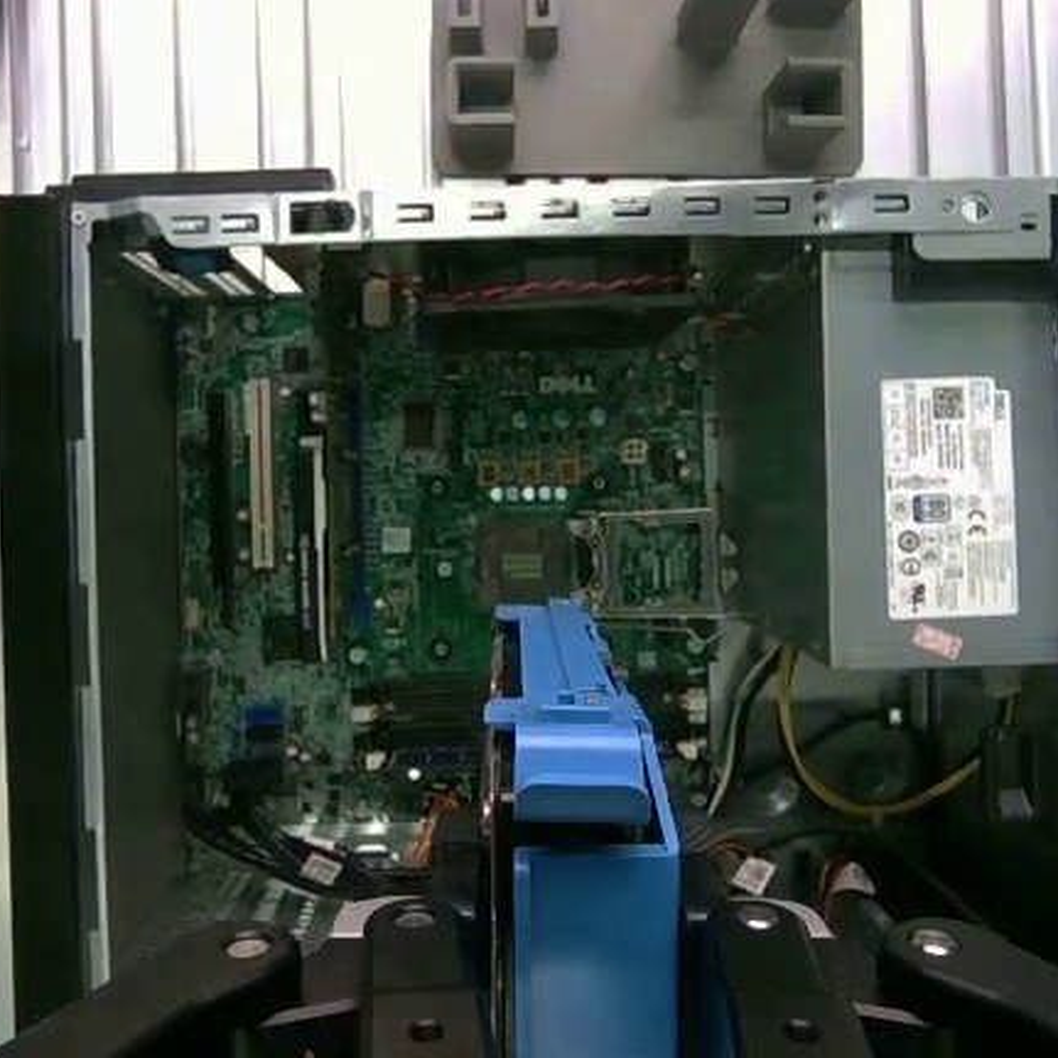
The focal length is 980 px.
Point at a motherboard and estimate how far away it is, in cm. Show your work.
Position in the image: (389, 487)
Edges: (185, 553), (730, 545)
Size in the image = sqrt((730 - 185)^2 + (553 - 545)^2) = 545 px
True size ≈ 24.8 cm
Distance from the camera = focal length * true size / size in the image = 980 * 24.8 / 545 = 44.6 cm
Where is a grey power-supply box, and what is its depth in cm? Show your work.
Position in the image: (894, 445)
Edges: (889, 246), (906, 667)
Size in the image = sqrt((906 - 889)^2 + (667 - 246)^2) = 421 px
True size ≈ 13.7 cm
Distance from the camera = focal length * true size / size in the image = 980 * 13.7 / 421 = 31.9 cm
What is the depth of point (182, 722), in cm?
44.0
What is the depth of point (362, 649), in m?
0.450
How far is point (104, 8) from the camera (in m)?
0.472
